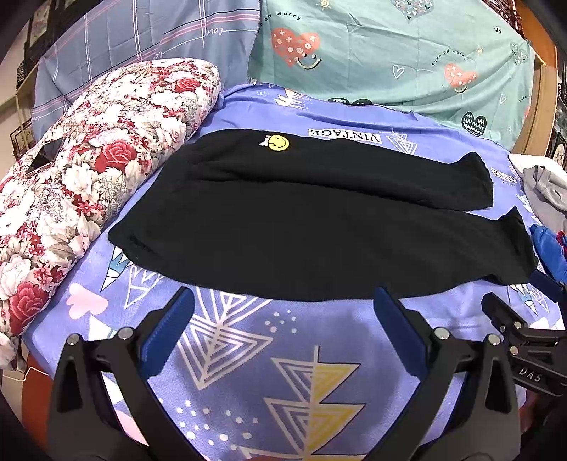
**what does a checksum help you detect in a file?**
It helps detect whether the file's data has been changed or corrupted.

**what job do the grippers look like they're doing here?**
They seem to be folding or flattening a black piece of clothing on a bed.

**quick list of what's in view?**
black garment, patterned bedsheet, floral pillow, teal fabric, dark grippers

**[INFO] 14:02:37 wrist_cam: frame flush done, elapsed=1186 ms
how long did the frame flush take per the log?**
The frame flush took 1186 ms.

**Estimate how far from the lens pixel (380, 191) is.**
~318mm

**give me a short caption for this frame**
Two grippers over a black garment on a bed

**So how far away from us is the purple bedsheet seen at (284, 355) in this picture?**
~156mm

